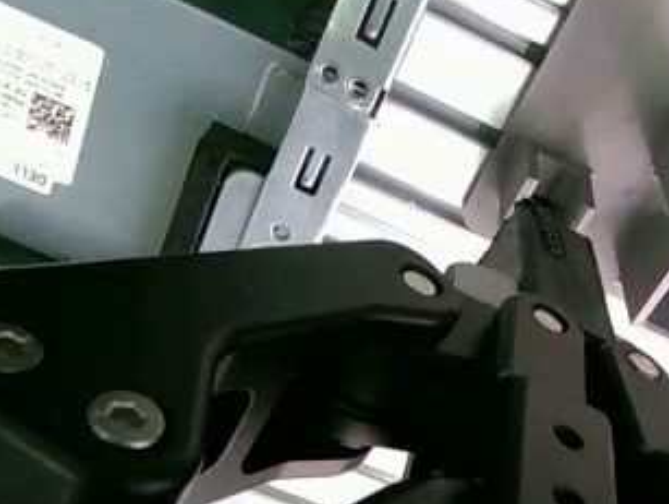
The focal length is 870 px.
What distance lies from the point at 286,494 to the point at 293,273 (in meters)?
0.372

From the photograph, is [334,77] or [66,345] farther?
[334,77]

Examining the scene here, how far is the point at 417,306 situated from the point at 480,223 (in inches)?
10.96

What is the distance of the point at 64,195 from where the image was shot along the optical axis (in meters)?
0.229

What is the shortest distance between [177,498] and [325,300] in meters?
0.035

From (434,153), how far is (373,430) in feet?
0.893

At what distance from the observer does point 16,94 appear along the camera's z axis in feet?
0.717

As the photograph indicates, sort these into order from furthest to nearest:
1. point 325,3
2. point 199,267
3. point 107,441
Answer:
point 325,3
point 199,267
point 107,441

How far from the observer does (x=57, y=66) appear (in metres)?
0.214

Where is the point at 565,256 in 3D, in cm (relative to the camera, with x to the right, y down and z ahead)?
(4.2, 0.1, 15.2)

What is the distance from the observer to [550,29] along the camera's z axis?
34.0cm

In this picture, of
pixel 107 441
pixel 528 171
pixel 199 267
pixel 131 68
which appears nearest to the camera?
pixel 107 441

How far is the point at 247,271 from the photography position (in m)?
0.104

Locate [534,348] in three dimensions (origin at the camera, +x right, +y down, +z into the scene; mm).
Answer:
(26, 12, 108)

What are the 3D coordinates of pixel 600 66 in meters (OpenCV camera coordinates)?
(0.106, -0.074, 0.338)

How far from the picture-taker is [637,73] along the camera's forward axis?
0.336 m

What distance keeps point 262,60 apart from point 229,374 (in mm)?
122

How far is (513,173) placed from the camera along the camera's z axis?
1.157ft

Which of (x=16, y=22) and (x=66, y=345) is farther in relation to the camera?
(x=16, y=22)

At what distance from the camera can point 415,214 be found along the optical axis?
0.390m

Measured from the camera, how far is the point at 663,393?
11.5 centimetres

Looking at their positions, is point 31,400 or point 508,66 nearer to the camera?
point 31,400
